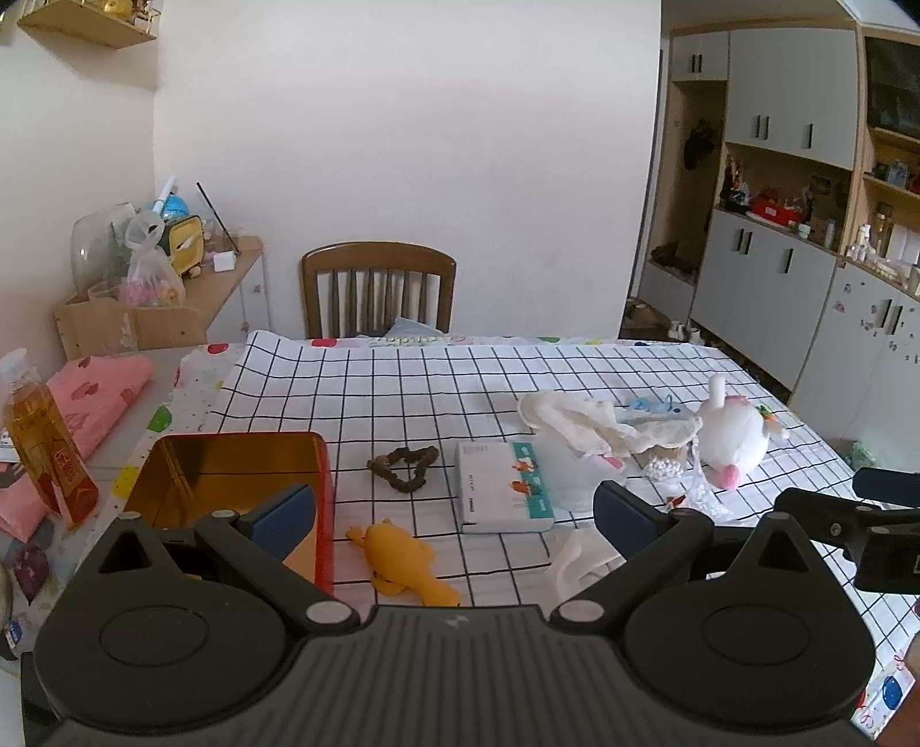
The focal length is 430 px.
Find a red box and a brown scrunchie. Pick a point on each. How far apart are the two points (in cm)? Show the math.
Red box: pixel (762, 205), depth ≈ 196.2 cm
Brown scrunchie: pixel (378, 465), depth ≈ 42.8 cm
Gap in the image plane ≈ 225.6 cm
Depth gap = 196.2 - 42.8 = 153.4 cm
Distance = √(gap in the image plane² + depth gap²) = √(225.6² + 153.4²) = 272.8 cm
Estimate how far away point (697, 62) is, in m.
2.028
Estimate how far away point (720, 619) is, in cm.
5.0
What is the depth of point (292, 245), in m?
1.210
